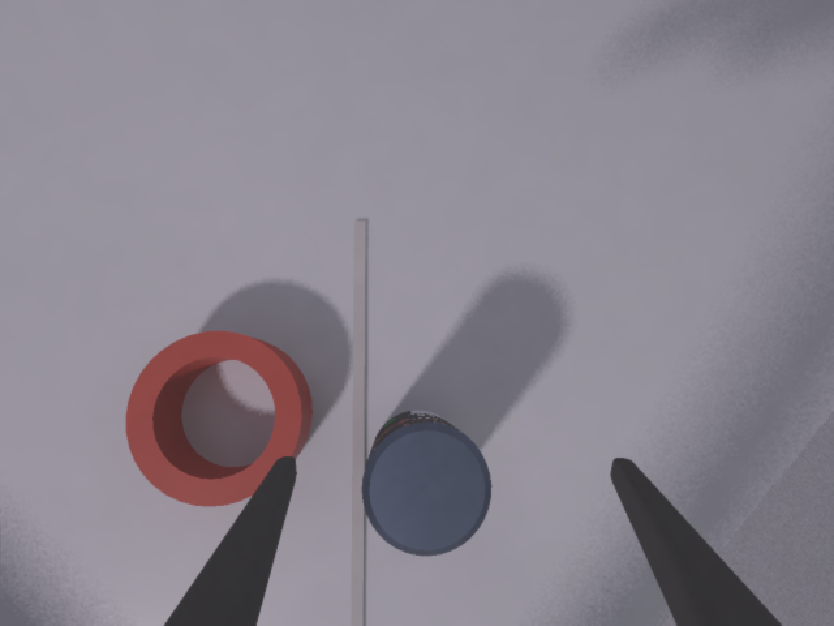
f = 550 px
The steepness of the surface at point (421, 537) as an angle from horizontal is 0°.
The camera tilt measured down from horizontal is 83°.
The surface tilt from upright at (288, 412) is 90°.
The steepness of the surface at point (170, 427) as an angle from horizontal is 90°.
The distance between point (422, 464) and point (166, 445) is 0.182 metres.
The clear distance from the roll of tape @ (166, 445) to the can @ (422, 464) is 0.046 metres.
